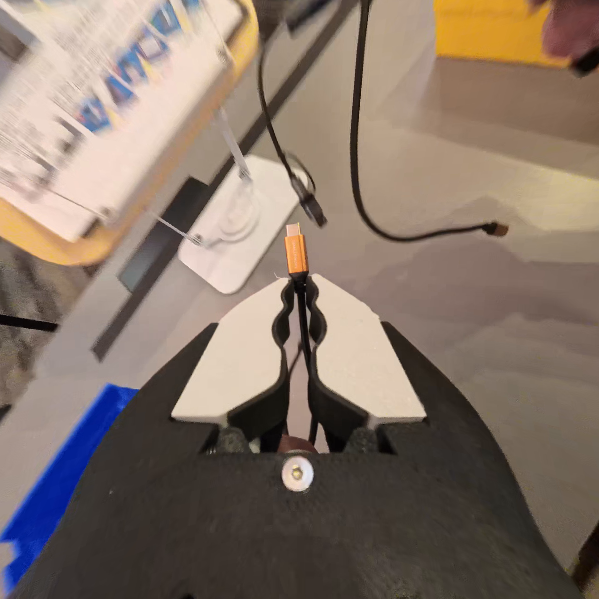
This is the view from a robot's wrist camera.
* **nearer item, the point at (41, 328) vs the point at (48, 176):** the point at (48, 176)
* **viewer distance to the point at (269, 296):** 108 mm
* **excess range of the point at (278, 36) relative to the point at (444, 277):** 262 mm
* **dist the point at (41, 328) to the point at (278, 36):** 1805 mm
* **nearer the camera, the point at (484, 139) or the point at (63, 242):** the point at (63, 242)
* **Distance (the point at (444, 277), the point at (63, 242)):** 396 mm
